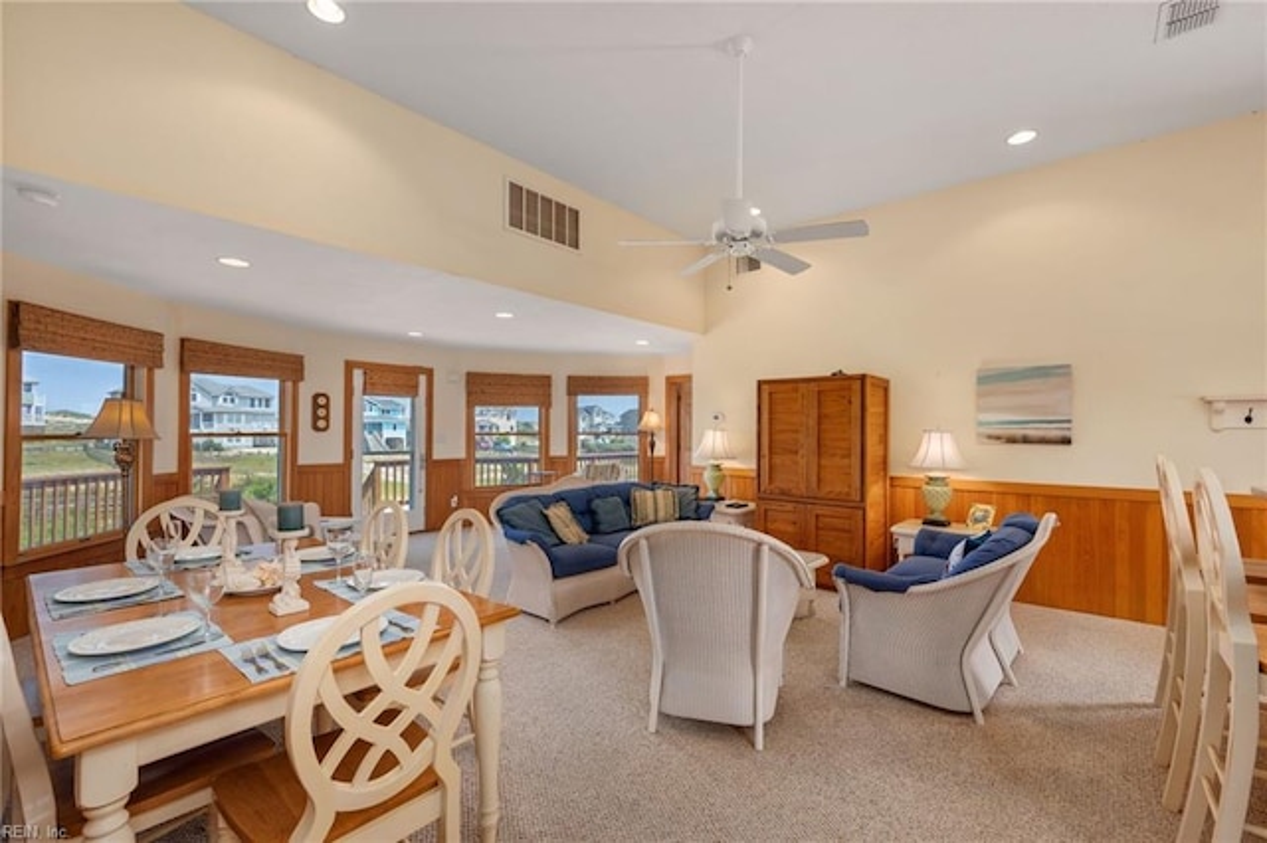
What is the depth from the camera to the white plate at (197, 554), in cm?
261.5
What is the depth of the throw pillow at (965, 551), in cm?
294.2
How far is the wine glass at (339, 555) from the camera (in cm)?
215.4
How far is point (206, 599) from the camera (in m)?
1.77
